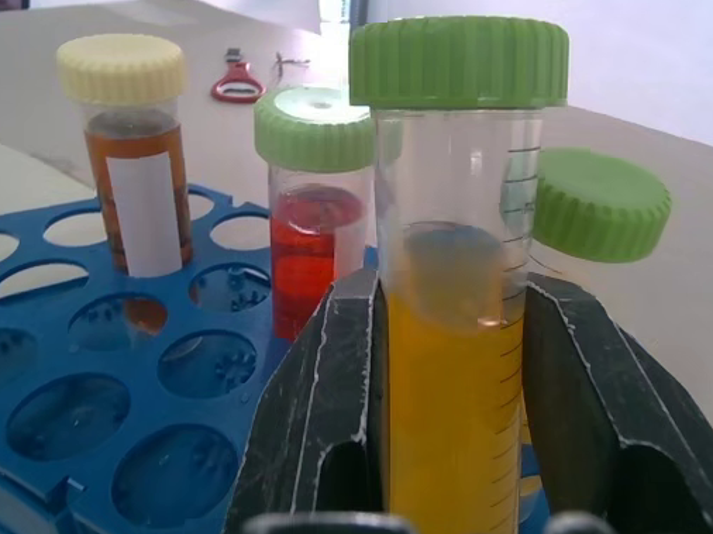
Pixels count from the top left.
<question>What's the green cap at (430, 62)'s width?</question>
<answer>0.4 inches</answer>
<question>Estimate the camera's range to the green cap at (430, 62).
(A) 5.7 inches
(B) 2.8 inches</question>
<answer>B</answer>
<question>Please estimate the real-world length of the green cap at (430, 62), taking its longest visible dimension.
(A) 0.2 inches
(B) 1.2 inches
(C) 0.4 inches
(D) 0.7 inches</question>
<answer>B</answer>
